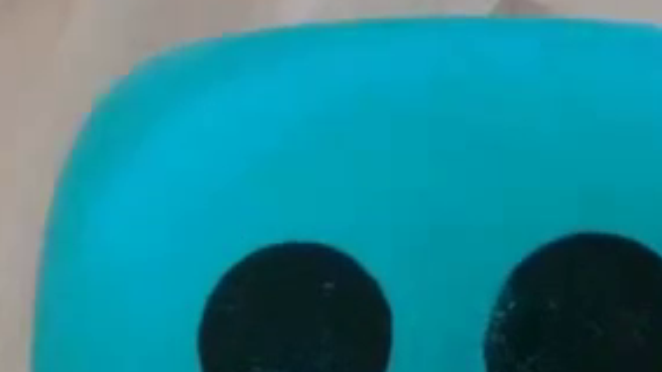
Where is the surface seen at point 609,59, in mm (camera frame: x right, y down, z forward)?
(24, -11, 65)

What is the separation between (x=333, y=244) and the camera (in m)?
0.066

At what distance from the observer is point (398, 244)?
66 mm

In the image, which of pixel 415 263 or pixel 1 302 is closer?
pixel 415 263

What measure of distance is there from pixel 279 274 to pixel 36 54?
0.451 ft

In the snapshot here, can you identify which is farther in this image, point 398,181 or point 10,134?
point 10,134

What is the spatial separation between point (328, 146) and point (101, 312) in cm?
2.4

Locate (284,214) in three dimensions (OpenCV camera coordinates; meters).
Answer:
(-0.004, 0.003, 0.067)

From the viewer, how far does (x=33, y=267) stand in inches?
7.04

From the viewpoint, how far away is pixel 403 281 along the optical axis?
6.6 cm

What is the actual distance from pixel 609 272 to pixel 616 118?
13 millimetres

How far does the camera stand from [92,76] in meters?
0.181

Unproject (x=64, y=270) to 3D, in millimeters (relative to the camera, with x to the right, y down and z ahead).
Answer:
(-23, 7, 68)

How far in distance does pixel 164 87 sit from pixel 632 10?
0.434ft

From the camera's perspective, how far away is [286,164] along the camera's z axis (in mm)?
67

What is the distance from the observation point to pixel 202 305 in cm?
6.7

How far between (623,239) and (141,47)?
5.47 inches

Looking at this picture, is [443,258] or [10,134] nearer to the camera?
[443,258]

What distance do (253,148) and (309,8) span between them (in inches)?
4.57

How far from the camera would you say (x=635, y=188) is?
6.4 centimetres

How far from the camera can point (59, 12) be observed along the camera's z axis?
183mm
